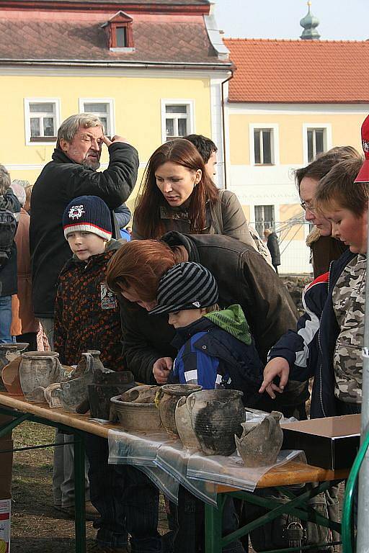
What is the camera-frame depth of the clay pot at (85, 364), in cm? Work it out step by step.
Edge pixels: (74, 368), (104, 368)
Actual size parallel to the image plane ≈ 9.4 cm
Apparent size = 104 - 74 = 30 px
Focal length ≈ 1330 px
Distance from the camera = focal length * actual size / apparent size = 1330 * 9.4 / 30 = 416.7 cm
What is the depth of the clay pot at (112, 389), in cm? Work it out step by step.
Edge pixels: (127, 371), (92, 418)
Actual size parallel to the image plane ≈ 17.2 cm
Apparent size = sqrt((127 - 92)^2 + (418 - 371)^2) = 59 px
Distance from the camera = focal length * actual size / apparent size = 1330 * 17.2 / 59 = 387.7 cm
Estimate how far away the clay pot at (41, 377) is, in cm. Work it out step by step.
Edge pixels: (39, 352), (39, 401)
Actual size parallel to the image plane ≈ 16.9 cm
Apparent size = 401 - 352 = 49 px
Distance from the camera = focal length * actual size / apparent size = 1330 * 16.9 / 49 = 458.7 cm
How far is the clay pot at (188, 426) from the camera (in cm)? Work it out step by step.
Edge pixels: (183, 396), (191, 449)
Actual size parallel to the image plane ≈ 13.3 cm
Apparent size = sqrt((191 - 183)^2 + (449 - 396)^2) = 54 px
Distance from the camera = focal length * actual size / apparent size = 1330 * 13.3 / 54 = 327.6 cm
